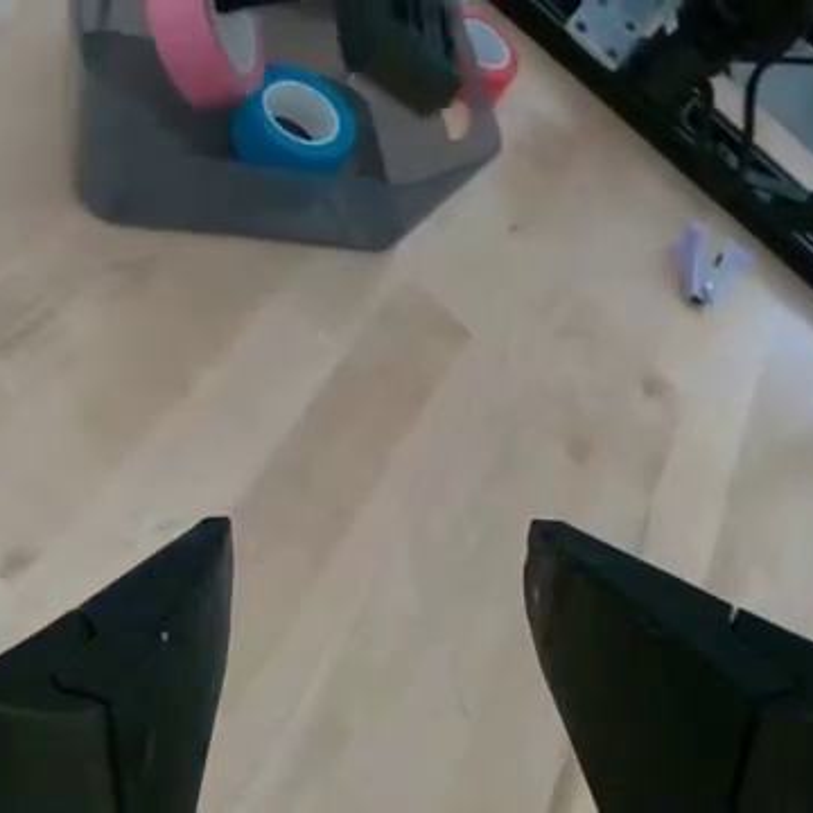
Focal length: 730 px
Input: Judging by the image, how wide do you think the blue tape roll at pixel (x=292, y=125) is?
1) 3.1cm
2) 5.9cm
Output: 2) 5.9cm
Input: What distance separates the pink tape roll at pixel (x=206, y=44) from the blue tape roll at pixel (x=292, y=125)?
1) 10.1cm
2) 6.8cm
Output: 2) 6.8cm
